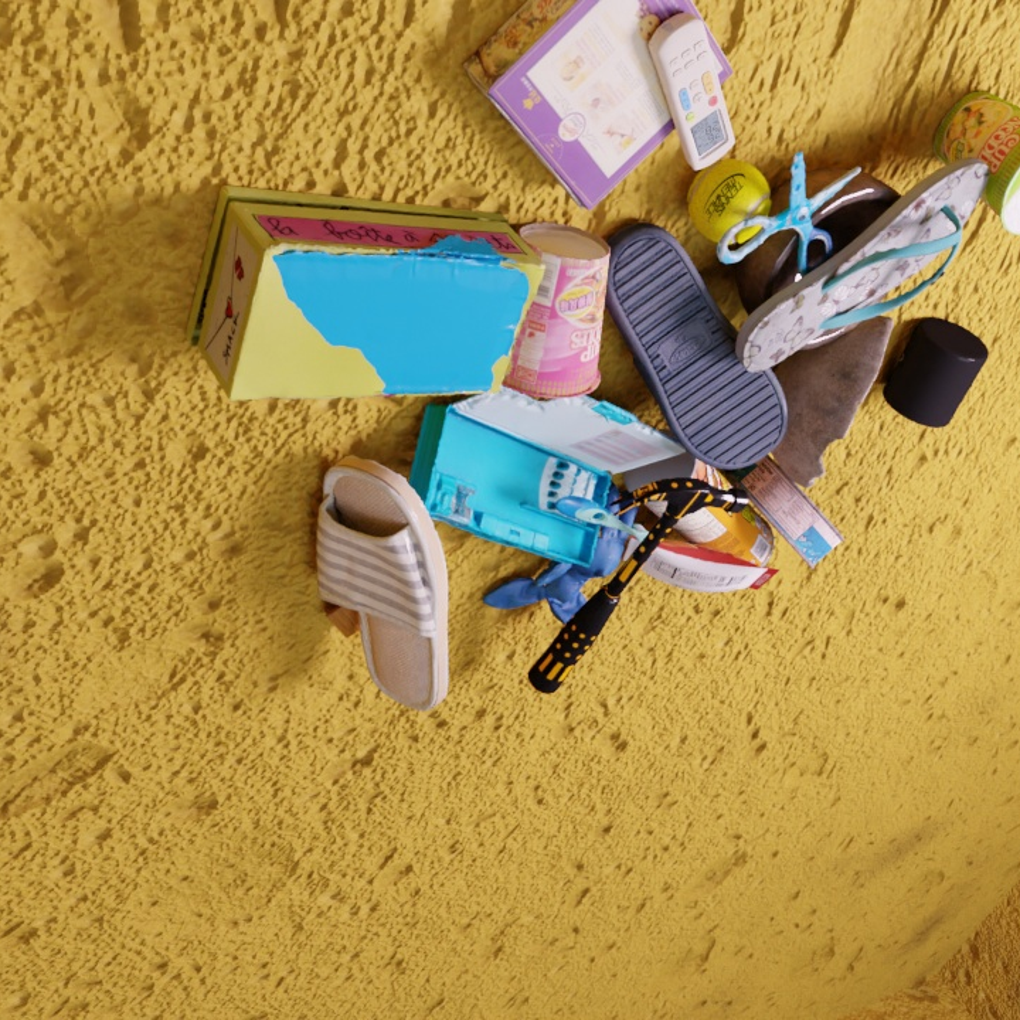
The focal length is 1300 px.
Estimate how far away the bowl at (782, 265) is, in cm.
112.3
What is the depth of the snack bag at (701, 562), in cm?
128.7
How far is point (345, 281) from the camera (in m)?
0.86
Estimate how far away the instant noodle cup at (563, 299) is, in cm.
99.1
